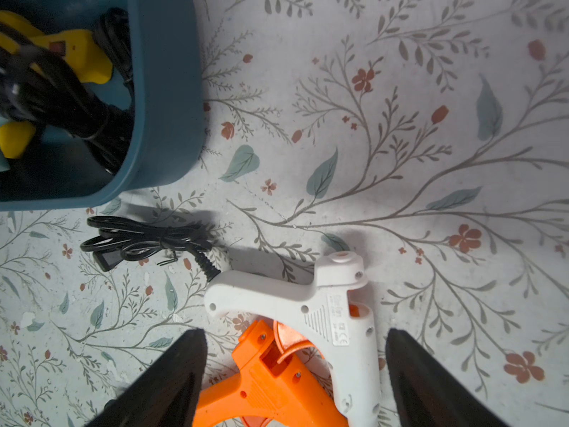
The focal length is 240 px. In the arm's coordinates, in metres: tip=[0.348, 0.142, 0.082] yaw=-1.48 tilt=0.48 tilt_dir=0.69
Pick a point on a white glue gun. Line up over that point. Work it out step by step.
White glue gun: pixel (289, 295)
Where the gripper would land: (320, 292)
Offset right in the picture ≈ -0.021 m
Offset up in the picture ≈ -0.006 m
Picture right, in the arm's axes = (cos(yaw), sin(yaw)) = (cos(-1.48), sin(-1.48)) = (0.091, -0.996)
Picture up, in the arm's axes = (-sin(yaw), cos(yaw)) = (0.996, 0.091)
Move = offset right × picture right + offset up × picture up = -0.021 × (0.091, -0.996) + (-0.006) × (0.996, 0.091) = (-0.008, 0.020) m
Goal = tip + move = (0.348, 0.142) + (-0.008, 0.020) = (0.340, 0.162) m
Length of the move = √((-0.008)² + 0.020²) = 0.022 m
Lined up already (within 0.02 m)? 0.022 ≥ 0.02, so no
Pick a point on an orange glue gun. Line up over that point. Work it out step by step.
Orange glue gun: pixel (262, 373)
Where the gripper would land: (320, 292)
Offset right in the picture ≈ -0.038 m
Offset up in the picture ≈ -0.058 m
Picture right, in the arm's axes = (cos(yaw), sin(yaw)) = (cos(-1.48), sin(-1.48)) = (0.091, -0.996)
Picture up, in the arm's axes = (-sin(yaw), cos(yaw)) = (0.996, 0.091)
Move = offset right × picture right + offset up × picture up = -0.038 × (0.091, -0.996) + (-0.058) × (0.996, 0.091) = (-0.061, 0.033) m
Goal = tip + move = (0.348, 0.142) + (-0.061, 0.033) = (0.287, 0.175) m
Length of the move = √((-0.061)² + 0.033²) = 0.069 m
Lined up already (within 0.02 m)? 0.069 ≥ 0.02, so no
